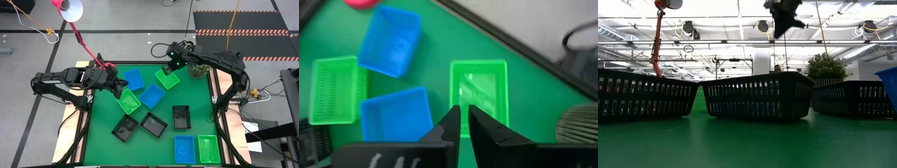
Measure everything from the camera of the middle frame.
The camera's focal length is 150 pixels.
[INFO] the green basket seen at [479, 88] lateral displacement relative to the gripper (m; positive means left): -0.058
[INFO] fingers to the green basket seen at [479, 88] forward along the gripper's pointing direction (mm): 234
